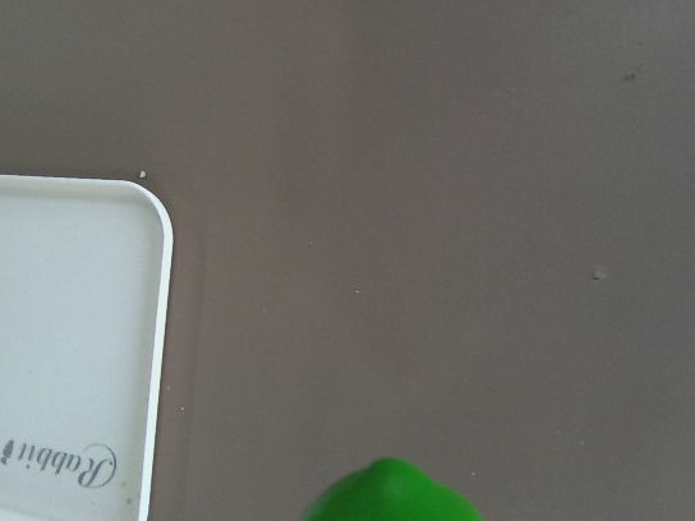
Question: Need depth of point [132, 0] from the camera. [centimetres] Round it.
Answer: 36 centimetres

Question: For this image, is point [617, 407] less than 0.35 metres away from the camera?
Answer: yes

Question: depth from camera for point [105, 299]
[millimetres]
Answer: 356 millimetres

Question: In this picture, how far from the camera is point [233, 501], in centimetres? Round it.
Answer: 33 centimetres

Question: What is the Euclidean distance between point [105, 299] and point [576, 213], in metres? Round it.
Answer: 0.27 metres

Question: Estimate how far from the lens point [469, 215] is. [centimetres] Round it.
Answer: 30 centimetres

